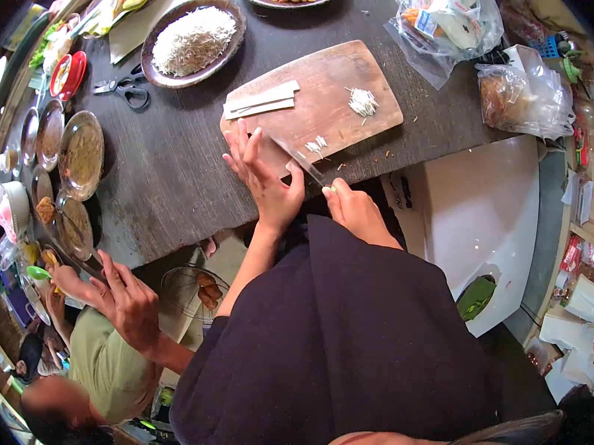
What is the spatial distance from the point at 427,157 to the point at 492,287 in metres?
0.581

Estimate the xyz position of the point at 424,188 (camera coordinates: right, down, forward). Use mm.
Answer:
(310, -84, 488)

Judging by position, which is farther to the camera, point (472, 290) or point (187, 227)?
point (472, 290)

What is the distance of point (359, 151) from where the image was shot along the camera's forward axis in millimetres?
342

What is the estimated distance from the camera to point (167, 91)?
0.296 m

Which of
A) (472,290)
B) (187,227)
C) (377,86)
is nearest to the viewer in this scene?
(377,86)

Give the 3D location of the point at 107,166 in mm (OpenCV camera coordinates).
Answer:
(-381, -119, 331)

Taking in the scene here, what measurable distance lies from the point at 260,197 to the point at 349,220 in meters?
0.128

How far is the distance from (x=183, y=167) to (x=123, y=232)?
21.4 cm

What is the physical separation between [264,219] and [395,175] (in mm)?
474

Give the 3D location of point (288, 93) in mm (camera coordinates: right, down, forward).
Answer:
(-13, -190, 295)

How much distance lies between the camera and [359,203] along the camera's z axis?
310 mm

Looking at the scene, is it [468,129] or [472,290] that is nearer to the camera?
[468,129]

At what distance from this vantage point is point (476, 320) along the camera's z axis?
662 mm

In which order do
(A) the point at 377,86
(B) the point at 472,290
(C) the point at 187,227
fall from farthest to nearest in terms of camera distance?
(B) the point at 472,290 > (C) the point at 187,227 > (A) the point at 377,86

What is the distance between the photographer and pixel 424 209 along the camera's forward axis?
0.516 metres

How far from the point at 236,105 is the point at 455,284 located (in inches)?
27.50

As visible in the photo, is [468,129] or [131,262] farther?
[131,262]

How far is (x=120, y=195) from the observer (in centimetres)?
35.4

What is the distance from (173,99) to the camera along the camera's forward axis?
302 millimetres

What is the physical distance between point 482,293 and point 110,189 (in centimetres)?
106.6

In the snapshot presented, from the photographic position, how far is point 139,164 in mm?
334

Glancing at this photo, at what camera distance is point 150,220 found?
1.222ft
